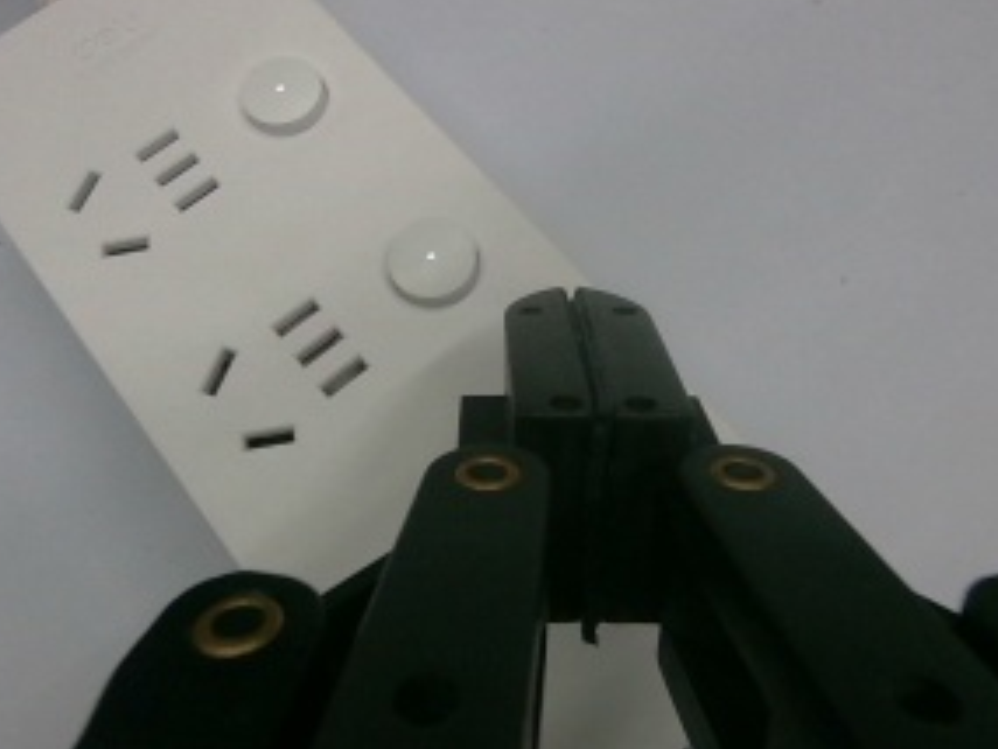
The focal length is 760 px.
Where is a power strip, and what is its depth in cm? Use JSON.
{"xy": [278, 250], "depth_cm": 12.4}
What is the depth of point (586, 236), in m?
0.159
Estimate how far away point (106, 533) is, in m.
0.140
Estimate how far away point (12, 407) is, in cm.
14.8
